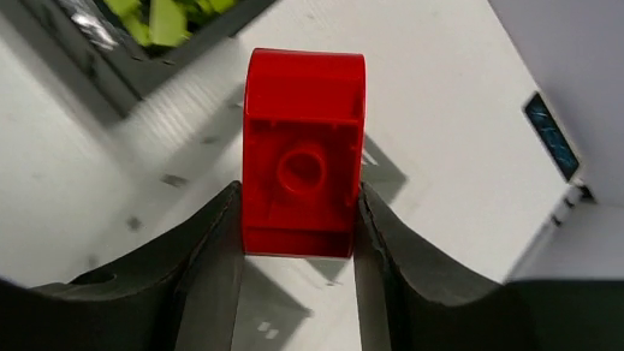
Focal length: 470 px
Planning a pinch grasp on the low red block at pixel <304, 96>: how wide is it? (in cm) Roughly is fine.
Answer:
Approximately 3 centimetres.
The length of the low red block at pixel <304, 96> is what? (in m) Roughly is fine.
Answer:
Somewhere around 0.06 metres.
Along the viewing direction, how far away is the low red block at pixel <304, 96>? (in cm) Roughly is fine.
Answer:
12 centimetres, roughly.
